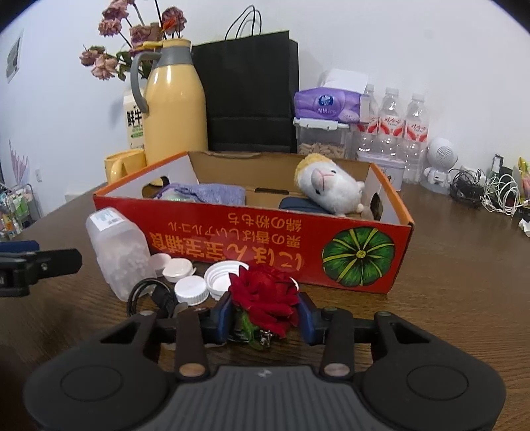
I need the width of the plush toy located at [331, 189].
48mm
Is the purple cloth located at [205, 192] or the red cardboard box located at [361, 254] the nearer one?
The red cardboard box
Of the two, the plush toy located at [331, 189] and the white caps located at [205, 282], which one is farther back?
The plush toy
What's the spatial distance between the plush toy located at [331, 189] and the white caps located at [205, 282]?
153mm
